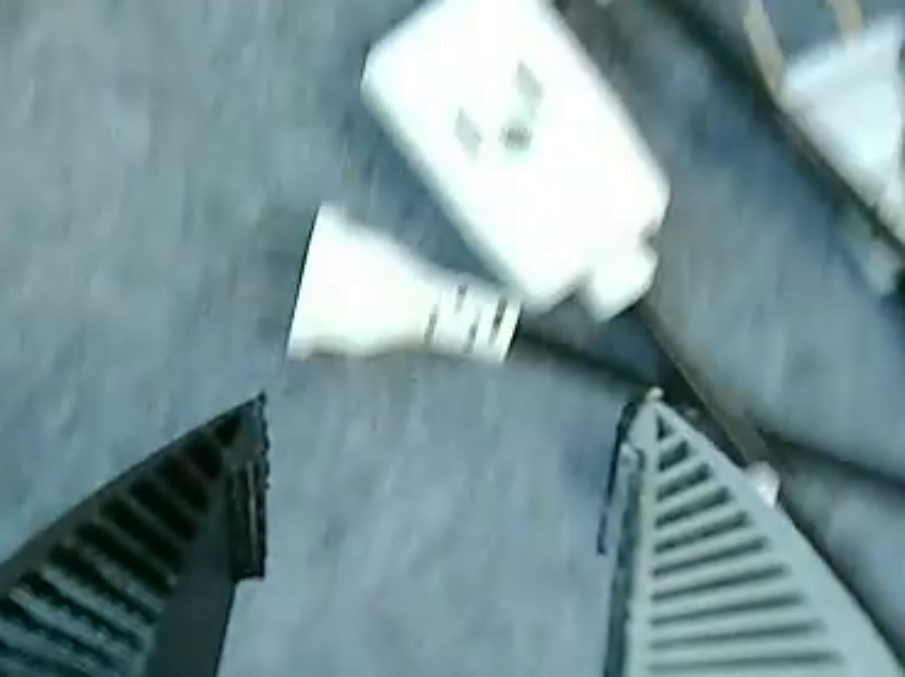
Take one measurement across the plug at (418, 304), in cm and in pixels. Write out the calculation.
Physical size ≈ 3.8 cm
Edges: (302, 279), (515, 326)
Size in the image = √((515 - 302)² + (326 - 279)²) = 218 px
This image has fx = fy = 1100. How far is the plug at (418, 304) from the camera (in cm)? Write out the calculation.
Distance from the camera = focal length × physical size / size in the image = 1100 × 3.8 / 218 = 19.2 cm
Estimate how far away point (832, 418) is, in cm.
19.1
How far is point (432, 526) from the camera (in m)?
0.203
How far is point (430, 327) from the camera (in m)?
0.196
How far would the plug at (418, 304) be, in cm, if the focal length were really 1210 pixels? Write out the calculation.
Distance from the camera = focal length × physical size / size in the image = 1210 × 3.8 / 218 = 21.1 cm
